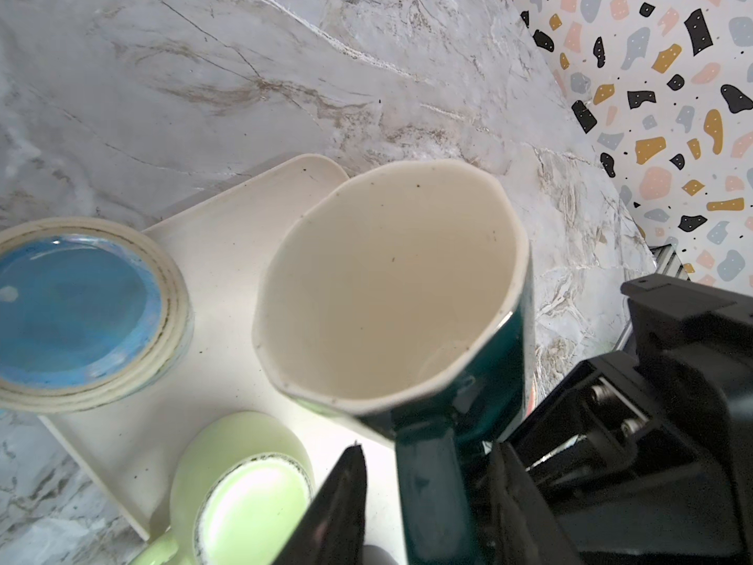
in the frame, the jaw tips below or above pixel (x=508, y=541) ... above
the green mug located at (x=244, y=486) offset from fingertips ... left by 9.6 centimetres / down by 9.2 centimetres / forward by 5.8 centimetres
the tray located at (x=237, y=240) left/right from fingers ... left by 16.1 centimetres
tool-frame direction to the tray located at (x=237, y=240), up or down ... down
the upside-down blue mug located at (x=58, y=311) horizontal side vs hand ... left
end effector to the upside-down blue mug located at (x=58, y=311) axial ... 7.4 centimetres
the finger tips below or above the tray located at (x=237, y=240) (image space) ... below
